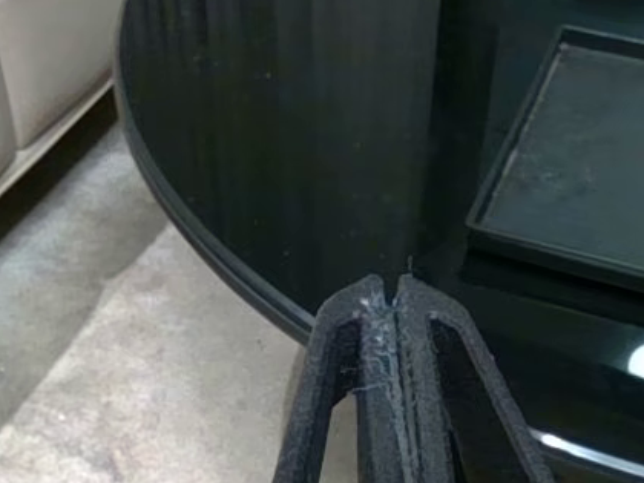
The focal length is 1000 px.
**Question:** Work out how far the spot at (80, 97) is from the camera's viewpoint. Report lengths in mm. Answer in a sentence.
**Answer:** Measured from the camera, the spot at (80, 97) is 1228 millimetres away.

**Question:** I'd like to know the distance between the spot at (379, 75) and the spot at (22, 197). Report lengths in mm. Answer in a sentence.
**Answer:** Taking depth into account, the spot at (379, 75) and the spot at (22, 197) are 736 millimetres apart.

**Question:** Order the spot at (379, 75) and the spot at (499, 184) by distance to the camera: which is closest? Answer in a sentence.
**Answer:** Between the spot at (499, 184) and the spot at (379, 75), the nearer to the camera turns out to be the spot at (499, 184).

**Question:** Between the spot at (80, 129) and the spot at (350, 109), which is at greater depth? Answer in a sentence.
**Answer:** Of the spot at (80, 129) and the spot at (350, 109), the more remote from the camera is the spot at (80, 129).

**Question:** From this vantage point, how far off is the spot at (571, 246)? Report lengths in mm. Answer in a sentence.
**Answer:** Looking through the camera, the spot at (571, 246) is about 561 millimetres away.

